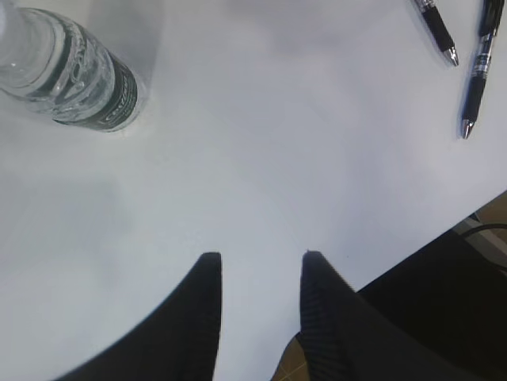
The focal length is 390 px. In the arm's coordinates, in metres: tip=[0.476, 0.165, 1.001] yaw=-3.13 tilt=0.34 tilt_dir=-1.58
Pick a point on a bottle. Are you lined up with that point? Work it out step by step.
Bottle: at (57, 69)
Where the gripper would land: (255, 206)
Error right in the image: about -0.109 m
Error up in the image: about 0.085 m
Image right, in the arm's axes = (cos(yaw), sin(yaw)) = (cos(-3.13), sin(-3.13)) = (-1.000, -0.012)
Image up, in the arm's axes = (-sin(yaw), cos(yaw)) = (0.012, -1.000)
Move = error right * image right + error up * image up = -0.109 * (-1.000, -0.012) + 0.085 * (0.012, -1.000) = (0.110, -0.084) m
New position = tip + move = (0.476, 0.165) + (0.110, -0.084) = (0.586, 0.081) m
Length of the move = sqrt(0.110^2 + (-0.084)^2) = 0.138 m
Lined up (within 0.02 m)? 0.138 >= 0.02, so no
